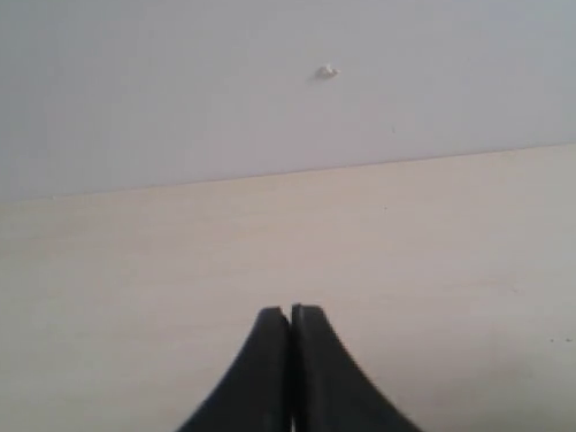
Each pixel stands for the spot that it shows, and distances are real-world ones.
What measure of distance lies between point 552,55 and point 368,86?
0.224 metres

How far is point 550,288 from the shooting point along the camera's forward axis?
0.481 m

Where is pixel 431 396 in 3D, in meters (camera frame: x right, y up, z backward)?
(0.096, -0.121, -0.386)

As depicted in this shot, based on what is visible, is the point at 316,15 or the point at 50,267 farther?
the point at 316,15

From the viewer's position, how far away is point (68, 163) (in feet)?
2.249

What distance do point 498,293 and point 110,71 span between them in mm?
465

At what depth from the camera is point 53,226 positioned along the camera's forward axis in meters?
0.637

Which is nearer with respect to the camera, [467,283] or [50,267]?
[467,283]

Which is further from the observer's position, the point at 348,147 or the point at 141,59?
the point at 348,147

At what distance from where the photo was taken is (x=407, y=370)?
40.7 cm

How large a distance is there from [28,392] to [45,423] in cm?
3.8

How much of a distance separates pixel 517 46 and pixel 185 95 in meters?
0.398

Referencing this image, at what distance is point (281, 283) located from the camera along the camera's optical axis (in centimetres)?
51.2

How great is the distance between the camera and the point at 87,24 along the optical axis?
60.4cm

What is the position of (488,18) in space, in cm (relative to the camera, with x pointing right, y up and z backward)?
(23.0, 22.7, -65.1)

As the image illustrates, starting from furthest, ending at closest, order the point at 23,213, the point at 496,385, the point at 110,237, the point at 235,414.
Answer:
the point at 23,213 > the point at 110,237 > the point at 496,385 > the point at 235,414

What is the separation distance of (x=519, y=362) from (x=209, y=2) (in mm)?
461

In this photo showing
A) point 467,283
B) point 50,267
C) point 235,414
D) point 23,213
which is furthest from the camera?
point 23,213

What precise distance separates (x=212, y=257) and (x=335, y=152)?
244 millimetres

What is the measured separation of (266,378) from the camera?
8.8cm

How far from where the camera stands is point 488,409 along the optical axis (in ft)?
1.224

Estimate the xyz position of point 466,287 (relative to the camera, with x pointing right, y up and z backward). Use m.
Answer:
(0.152, -0.061, -0.488)

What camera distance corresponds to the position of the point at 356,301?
0.482m
